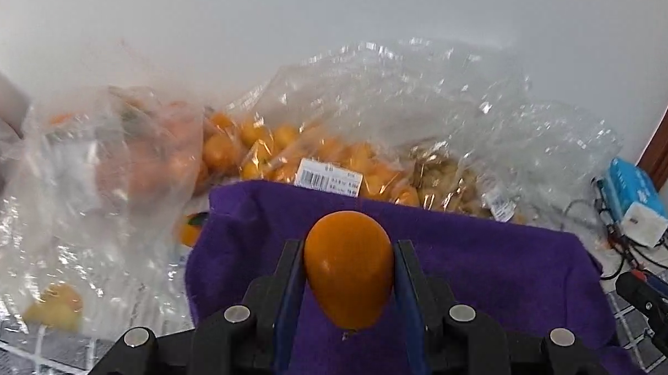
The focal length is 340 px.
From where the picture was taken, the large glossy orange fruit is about 10.2 centimetres away.
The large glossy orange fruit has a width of 2.8 centimetres.
